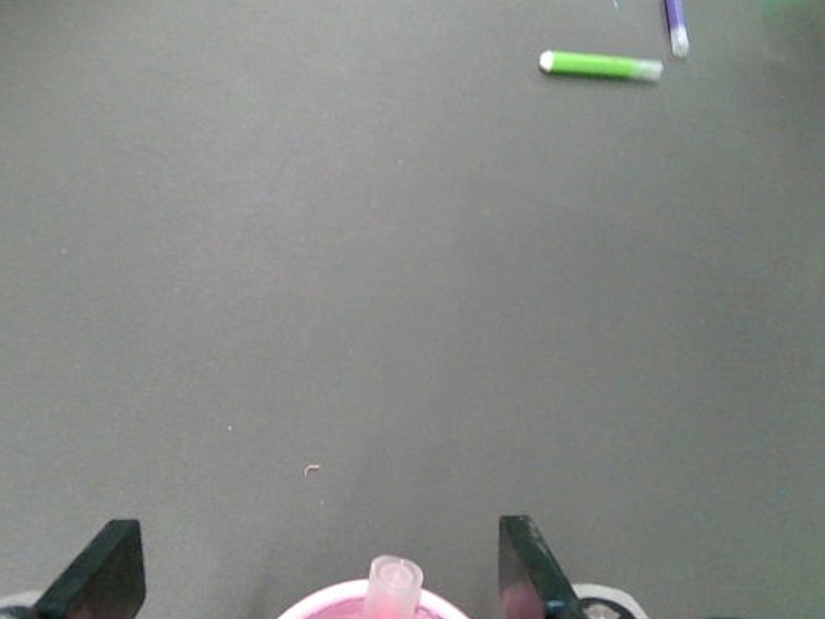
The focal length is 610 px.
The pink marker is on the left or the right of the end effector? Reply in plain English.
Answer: Pretty sure it's right.
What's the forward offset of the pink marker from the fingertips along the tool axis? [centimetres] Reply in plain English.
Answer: 2 centimetres.
